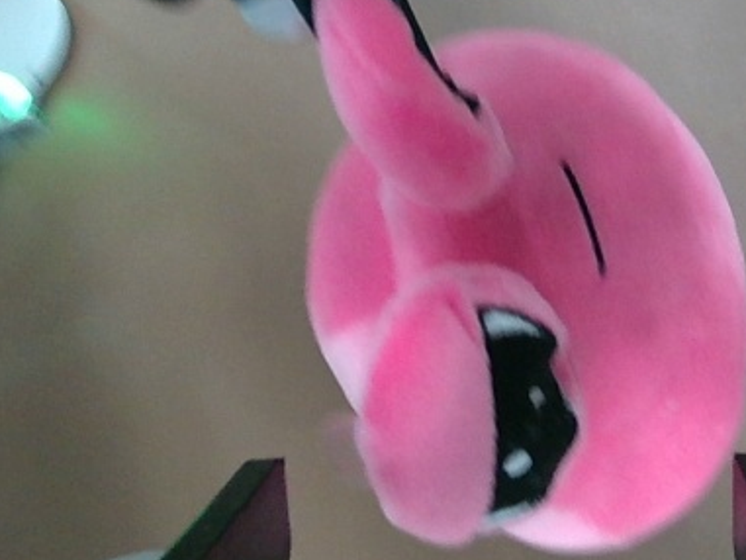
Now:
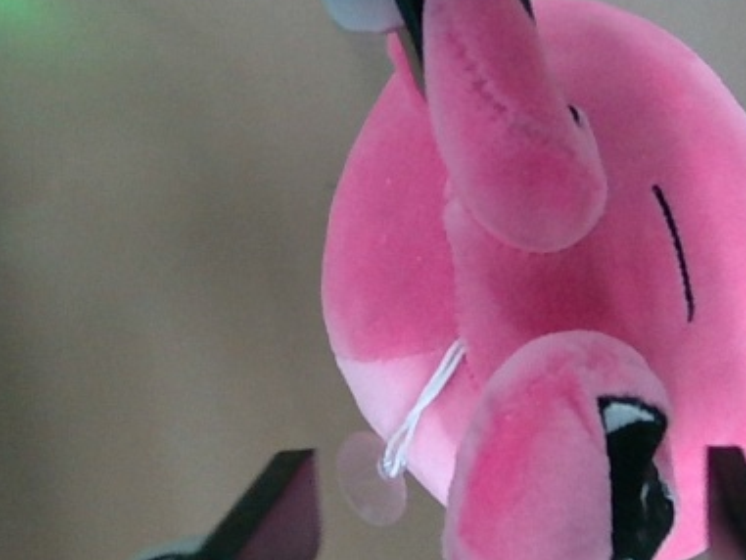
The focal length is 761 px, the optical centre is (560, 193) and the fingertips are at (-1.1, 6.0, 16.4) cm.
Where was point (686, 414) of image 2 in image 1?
[605, 358]
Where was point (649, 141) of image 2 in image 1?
[559, 128]
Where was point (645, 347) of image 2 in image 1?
[550, 289]
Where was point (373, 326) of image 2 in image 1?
[339, 304]
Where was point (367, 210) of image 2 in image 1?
[332, 212]
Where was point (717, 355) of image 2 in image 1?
[635, 308]
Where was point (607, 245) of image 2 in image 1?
[515, 209]
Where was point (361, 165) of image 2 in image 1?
[330, 181]
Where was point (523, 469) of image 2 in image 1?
[407, 355]
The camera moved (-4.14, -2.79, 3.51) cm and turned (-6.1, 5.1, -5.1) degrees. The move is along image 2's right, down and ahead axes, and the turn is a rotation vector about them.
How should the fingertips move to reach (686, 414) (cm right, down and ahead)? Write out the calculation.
Same point in image 1: (605, 358)
Lens distortion: small
With the camera's turn undone = (605, 358) rotated by (6.1, -5.1, 5.1) degrees = (526, 275)
Disparity in x = 526 − 686 = -160 px
Pixels from centre = 526 − 560 = -34 px
Depth = (focal length × move right − pixels from centre × move ahead) / disparity = (761 × (-4.14) − (-34) × 3.51) / (-160) = (-3150.54 − (-119.34)) / (-160) = -3031.2 / (-160) = 18.9 cm
Right of the camera = (x − centre x) × depth / focal length = (686 − 560) × 18.9 / 761 = 3.1 cm
Down from the camera = (y − centre y) × depth / focal length = (414 − 193) × 18.9 / 761 = 5.5 cm
From the fingertips = (right, down, depth) − fingertips = (3.1, 5.5, 18.9) − (-1.1, 6.0, 16.4) = (4.2, -0.5, 2.5) cm
Between the fingers? no
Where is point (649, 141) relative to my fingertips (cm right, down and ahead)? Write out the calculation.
Same point in image 1: (559, 128)
Lens distortion: small
With the camera's turn undone = (559, 128) rotated by (6.1, -5.1, 5.1) degrees = (500, 42)
Disparity in x = 500 − 649 = -149 px
Pixels from centre = 500 − 560 = -60 px
Depth = (focal length × move right − pixels from centre × move ahead) / disparity = (761 × (-4.14) − (-60) × 3.51) / (-149) = (-3150.54 − (-210.6)) / (-149) = -2939.94 / (-149) = 19.7 cm
Right of the camera = (x − centre x) × depth / focal length = (649 − 560) × 19.7 / 761 = 2.3 cm
Down from the camera = (y − centre y) × depth / focal length = (141 − 193) × 19.7 / 761 = -1.3 cm
From the fingertips = (right, down, depth) − fingertips = (2.3, -1.3, 19.7) − (-1.1, 6.0, 16.4) = (3.4, -7.3, 3.3) cm
Between the fingers? no
